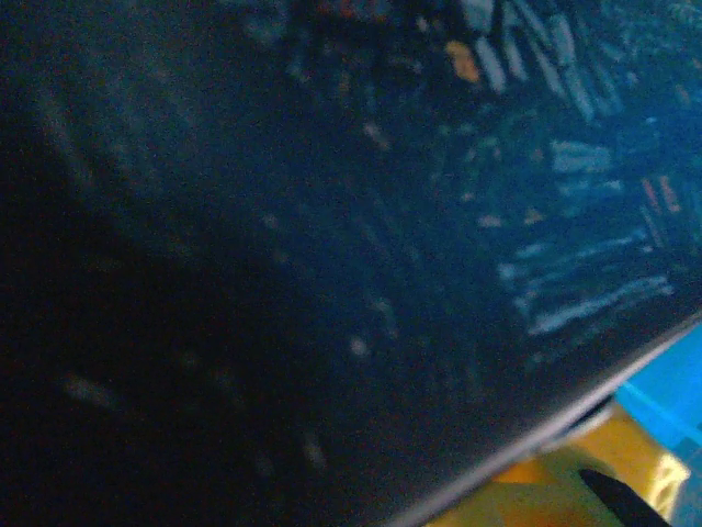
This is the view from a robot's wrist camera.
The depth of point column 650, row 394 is 705 mm.
